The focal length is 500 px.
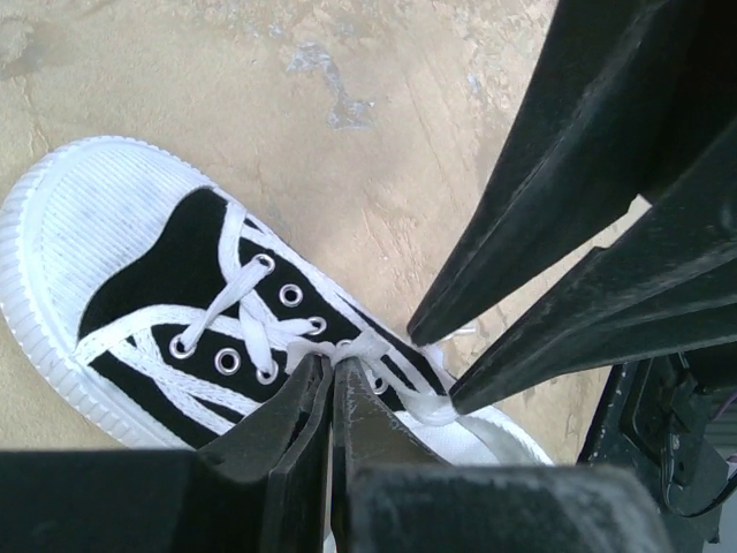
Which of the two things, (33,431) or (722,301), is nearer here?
(722,301)

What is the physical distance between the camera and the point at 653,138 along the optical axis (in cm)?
12.2

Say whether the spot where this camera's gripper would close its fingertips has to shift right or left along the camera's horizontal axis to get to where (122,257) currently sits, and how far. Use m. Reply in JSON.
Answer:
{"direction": "left", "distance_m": 0.072}

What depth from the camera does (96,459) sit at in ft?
0.106

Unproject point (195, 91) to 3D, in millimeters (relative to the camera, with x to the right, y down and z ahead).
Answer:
(-84, -89, 238)

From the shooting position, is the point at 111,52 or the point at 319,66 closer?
the point at 111,52

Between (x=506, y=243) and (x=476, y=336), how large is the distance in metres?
0.175

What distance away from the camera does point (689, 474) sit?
0.340 m

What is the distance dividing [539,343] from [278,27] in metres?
0.241

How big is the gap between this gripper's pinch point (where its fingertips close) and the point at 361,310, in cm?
4.3

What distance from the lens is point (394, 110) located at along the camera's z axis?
302mm

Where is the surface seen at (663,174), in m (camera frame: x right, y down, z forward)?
(0.077, -0.026, 0.129)

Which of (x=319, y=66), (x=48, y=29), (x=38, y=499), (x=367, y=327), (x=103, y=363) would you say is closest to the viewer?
(x=38, y=499)

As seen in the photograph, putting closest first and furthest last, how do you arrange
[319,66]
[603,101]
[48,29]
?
[603,101] < [48,29] < [319,66]

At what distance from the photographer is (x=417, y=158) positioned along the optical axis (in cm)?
30.2

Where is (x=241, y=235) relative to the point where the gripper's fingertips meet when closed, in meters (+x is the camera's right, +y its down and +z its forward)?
(-0.036, -0.041, 0.033)

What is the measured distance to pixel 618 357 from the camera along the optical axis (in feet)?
0.416

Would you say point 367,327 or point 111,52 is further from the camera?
point 111,52

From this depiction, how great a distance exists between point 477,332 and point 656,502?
0.557 feet

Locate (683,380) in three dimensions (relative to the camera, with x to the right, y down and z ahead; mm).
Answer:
(226, 75, 355)

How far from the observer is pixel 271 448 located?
3.03 inches

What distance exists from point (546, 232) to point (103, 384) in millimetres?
142

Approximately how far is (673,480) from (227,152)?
0.348 m

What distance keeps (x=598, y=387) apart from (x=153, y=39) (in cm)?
33.4

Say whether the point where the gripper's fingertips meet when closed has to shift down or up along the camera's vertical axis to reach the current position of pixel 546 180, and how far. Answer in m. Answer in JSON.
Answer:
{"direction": "up", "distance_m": 0.047}

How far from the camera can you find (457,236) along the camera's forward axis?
0.302 meters

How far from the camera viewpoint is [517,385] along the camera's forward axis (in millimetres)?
118
